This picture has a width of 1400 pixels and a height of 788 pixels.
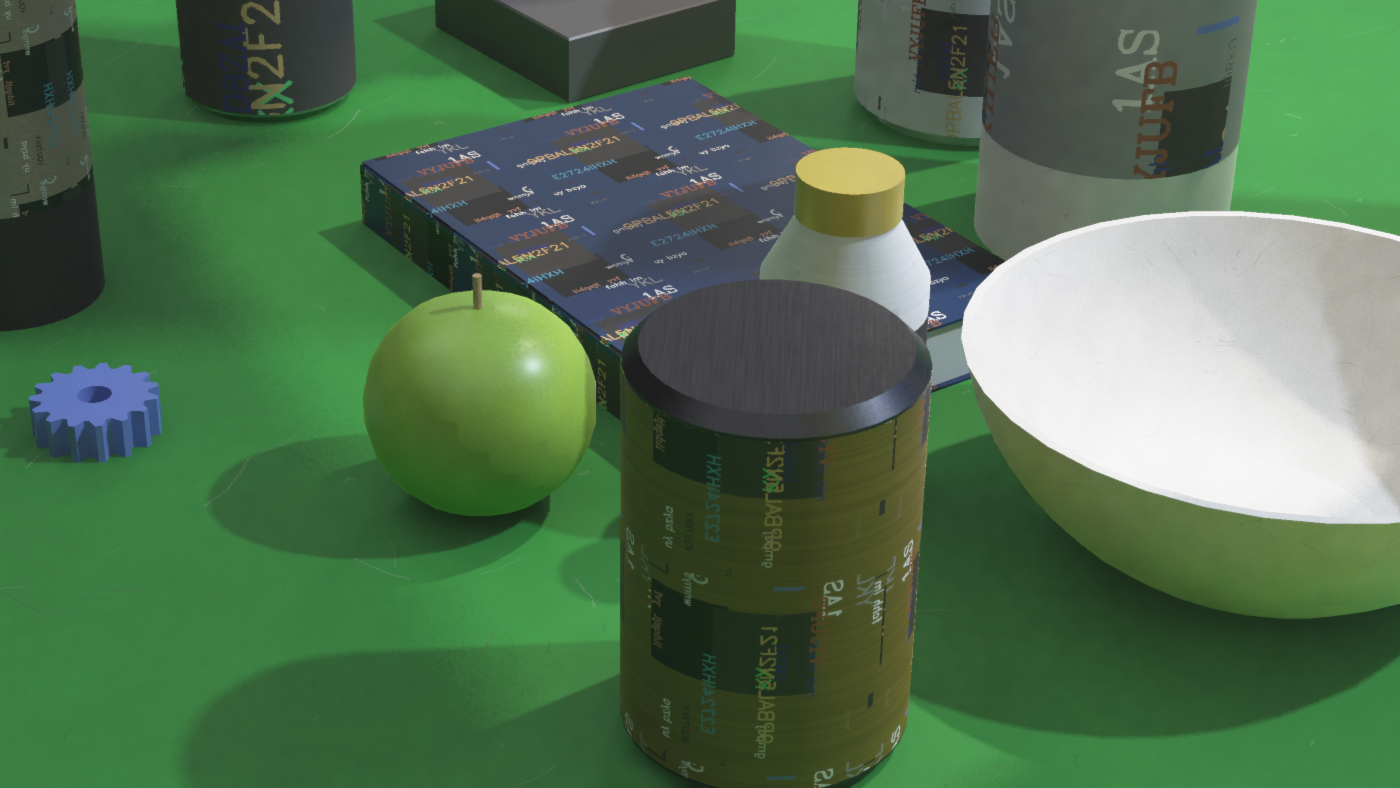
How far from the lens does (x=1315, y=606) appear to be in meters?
0.688

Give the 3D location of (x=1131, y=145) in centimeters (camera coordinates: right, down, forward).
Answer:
(14.1, -8.1, 86.6)

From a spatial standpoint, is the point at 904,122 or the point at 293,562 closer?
the point at 293,562

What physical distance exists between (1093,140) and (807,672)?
11.78 inches

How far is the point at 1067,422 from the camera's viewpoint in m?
0.779

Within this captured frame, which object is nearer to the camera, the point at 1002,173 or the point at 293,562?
the point at 293,562

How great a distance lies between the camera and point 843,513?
0.610 metres

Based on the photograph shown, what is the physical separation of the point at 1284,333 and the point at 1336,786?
0.186 metres

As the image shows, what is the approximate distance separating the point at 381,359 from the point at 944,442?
17.6 centimetres

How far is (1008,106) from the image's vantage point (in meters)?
0.884

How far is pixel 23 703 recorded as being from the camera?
681mm

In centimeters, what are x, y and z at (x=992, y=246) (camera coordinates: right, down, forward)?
(10.1, -5.1, 91.3)

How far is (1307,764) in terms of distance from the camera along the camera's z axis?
668 millimetres

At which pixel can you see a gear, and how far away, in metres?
(95, 412), 0.784 metres

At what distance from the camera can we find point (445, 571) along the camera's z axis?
73.7cm

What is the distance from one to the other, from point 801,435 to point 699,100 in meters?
0.385

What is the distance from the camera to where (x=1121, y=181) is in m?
0.873
